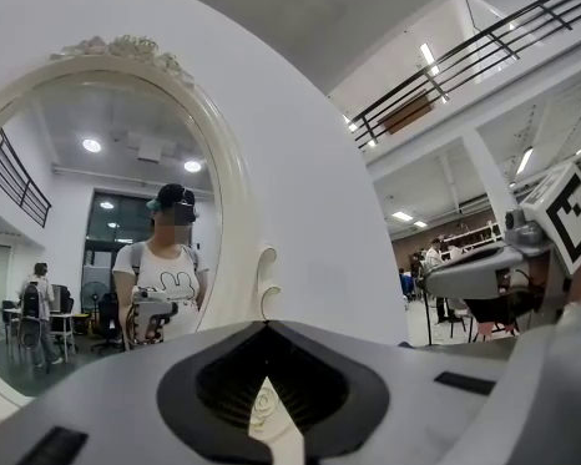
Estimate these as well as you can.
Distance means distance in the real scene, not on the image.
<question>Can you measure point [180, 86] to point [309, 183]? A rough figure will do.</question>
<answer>400 mm.</answer>
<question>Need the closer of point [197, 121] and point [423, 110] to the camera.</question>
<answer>Point [197, 121].</answer>
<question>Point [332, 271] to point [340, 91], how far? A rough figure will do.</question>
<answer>4225 mm.</answer>
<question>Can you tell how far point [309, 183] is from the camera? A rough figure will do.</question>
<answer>529 mm.</answer>
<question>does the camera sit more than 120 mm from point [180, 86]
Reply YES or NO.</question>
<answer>YES.</answer>
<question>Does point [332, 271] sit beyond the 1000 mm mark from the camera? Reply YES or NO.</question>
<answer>NO.</answer>
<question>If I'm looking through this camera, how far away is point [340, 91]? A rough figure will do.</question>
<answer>3302 mm.</answer>
